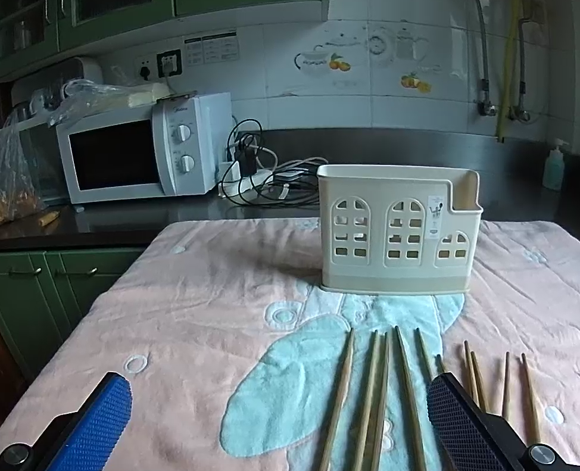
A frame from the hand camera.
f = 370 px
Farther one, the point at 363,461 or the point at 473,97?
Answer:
point at 473,97
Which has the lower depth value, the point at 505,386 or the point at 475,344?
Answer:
point at 505,386
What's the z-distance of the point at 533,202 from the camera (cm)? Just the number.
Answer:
81.0
